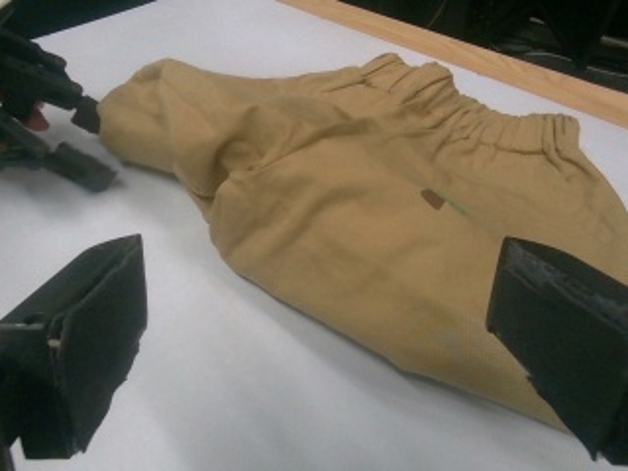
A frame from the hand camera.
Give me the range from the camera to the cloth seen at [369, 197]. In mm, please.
212
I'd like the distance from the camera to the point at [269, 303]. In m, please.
0.223
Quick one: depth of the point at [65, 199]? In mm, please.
276
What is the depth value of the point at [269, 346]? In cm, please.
20.6
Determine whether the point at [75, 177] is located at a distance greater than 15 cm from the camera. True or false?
True.
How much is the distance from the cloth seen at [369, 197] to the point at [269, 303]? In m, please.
0.075
